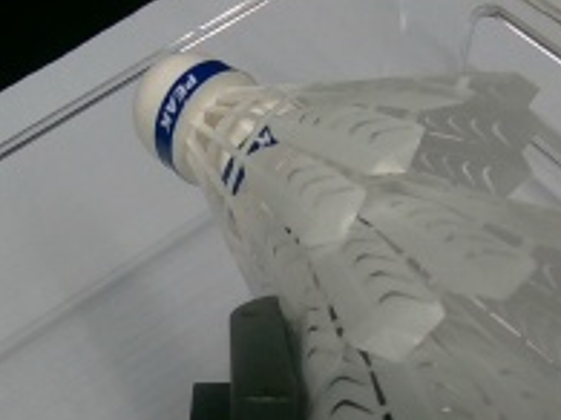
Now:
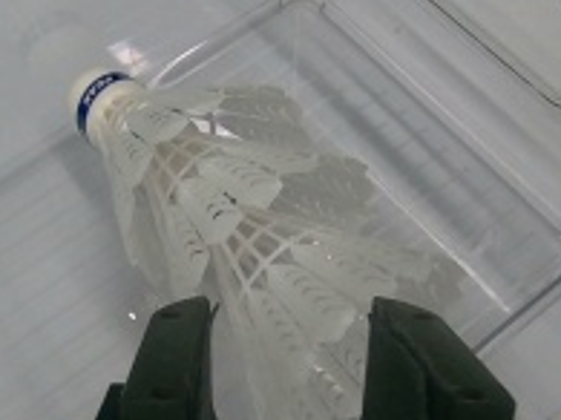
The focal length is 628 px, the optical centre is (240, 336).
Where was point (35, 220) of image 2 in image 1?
[134, 328]
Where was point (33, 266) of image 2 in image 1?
[130, 373]
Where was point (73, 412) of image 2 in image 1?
out of view
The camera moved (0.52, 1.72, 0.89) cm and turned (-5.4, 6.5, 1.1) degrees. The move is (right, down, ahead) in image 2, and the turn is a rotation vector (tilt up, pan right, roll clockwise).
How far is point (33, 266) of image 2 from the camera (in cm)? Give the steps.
Match in image 1: (130, 373)
Lens distortion: small
With the camera's turn undone = (130, 373) rotated by (5.4, -6.5, -1.1) degrees = (55, 317)
Disparity in y = 317 - 266 = 51 px
Pixels from centre = 317 - 336 = -19 px
Depth = (focal length · move down - pixels from centre · move ahead) / disparity = (628 · 1.72 - (-19) · 0.89) / 51 = (1080.16 - (-16.91)) / 51 = 1097.07 / 51 = 21.5 cm
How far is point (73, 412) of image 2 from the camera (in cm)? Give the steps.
Match in image 1: out of view, so can't triangulate
Depth ≈ 19.3 cm
